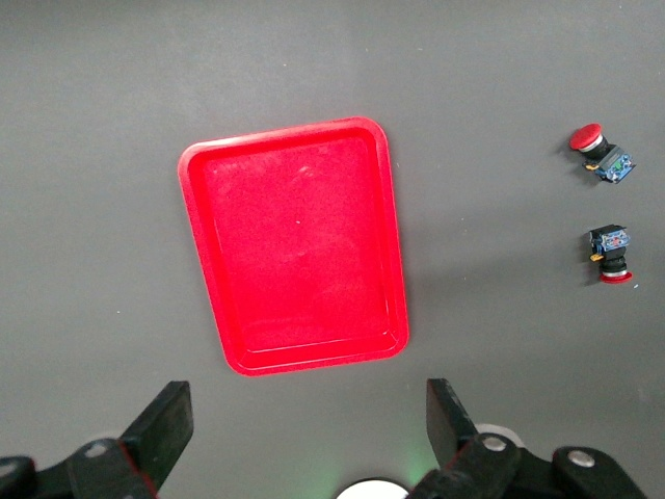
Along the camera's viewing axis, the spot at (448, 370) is 62 centimeters out.
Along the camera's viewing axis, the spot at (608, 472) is 9 centimeters out.
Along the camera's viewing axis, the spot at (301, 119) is 51 centimeters out.
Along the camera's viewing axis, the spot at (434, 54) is 49 centimeters out.
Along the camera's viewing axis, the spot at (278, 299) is 58 centimeters out.
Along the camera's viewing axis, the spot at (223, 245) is 56 centimeters out.
